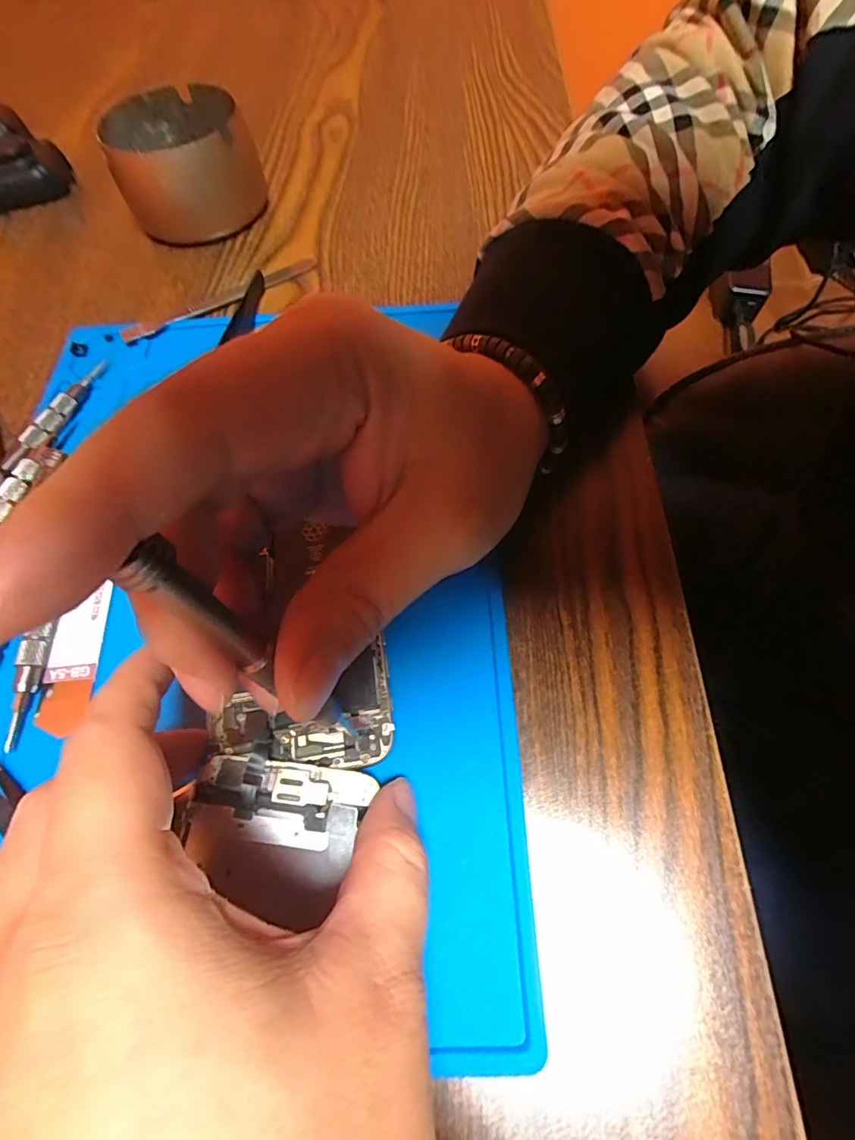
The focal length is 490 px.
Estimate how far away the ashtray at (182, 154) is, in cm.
31.5
